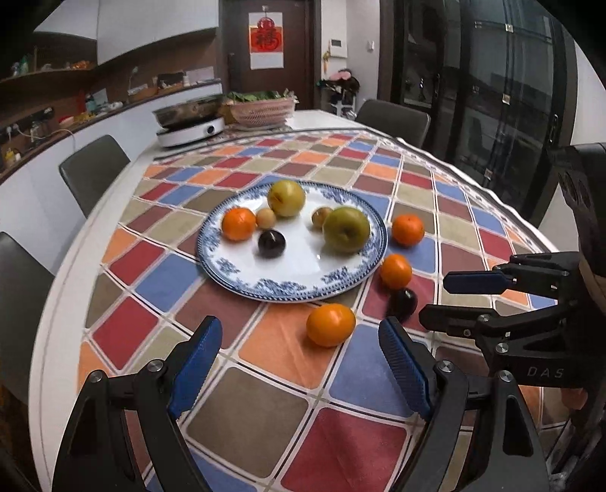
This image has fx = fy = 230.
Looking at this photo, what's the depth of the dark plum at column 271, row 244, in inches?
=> 9.1
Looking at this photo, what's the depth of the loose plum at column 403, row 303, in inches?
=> 7.0
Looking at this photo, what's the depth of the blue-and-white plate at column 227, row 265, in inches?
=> 8.9
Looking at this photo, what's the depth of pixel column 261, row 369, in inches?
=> 6.3
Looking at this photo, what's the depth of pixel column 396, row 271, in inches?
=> 7.8
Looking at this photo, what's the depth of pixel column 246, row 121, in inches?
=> 26.0
